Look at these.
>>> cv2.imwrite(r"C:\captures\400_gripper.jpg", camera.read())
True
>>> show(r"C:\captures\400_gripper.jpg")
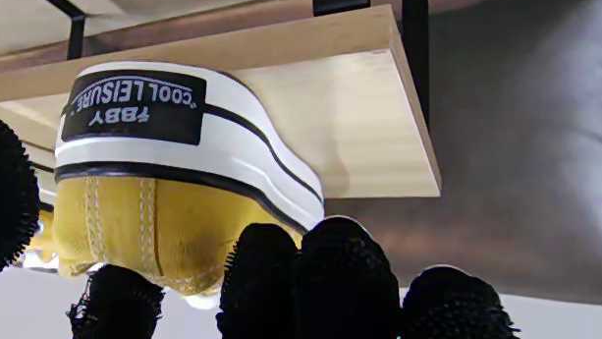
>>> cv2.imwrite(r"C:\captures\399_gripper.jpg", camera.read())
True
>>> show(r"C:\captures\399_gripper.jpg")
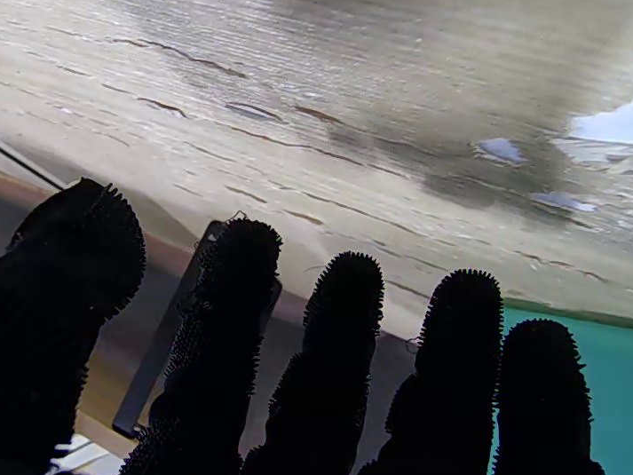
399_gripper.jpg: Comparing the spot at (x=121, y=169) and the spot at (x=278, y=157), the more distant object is the spot at (x=121, y=169).
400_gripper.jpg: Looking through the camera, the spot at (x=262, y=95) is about 166 mm away.
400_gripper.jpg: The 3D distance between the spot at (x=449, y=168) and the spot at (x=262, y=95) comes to 211 mm.
